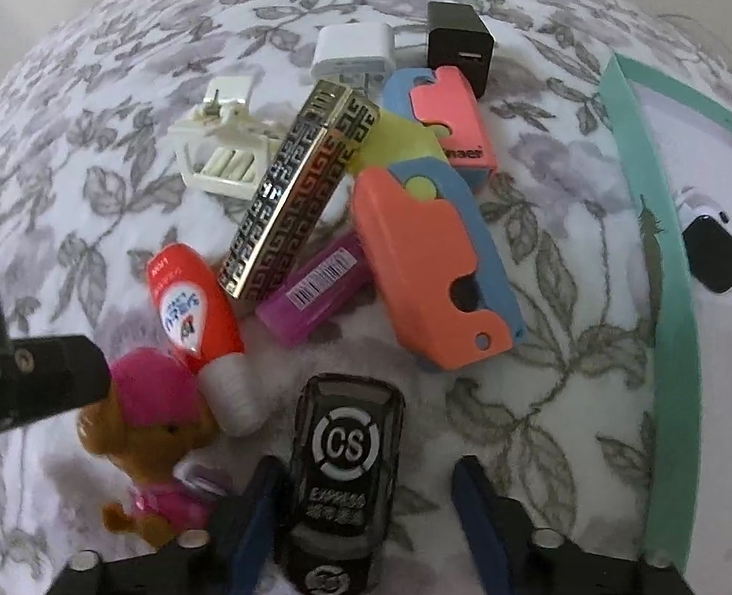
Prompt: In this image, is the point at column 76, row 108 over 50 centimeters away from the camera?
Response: No.

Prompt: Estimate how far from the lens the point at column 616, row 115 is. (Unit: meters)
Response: 0.160 meters.

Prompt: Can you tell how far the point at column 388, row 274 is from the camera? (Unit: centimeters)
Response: 11.4 centimeters.

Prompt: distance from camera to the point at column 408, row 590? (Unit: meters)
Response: 0.096 meters.

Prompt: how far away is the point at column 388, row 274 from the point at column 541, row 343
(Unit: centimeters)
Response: 6.1 centimeters.

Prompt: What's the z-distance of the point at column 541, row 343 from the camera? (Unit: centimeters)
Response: 12.6 centimeters.

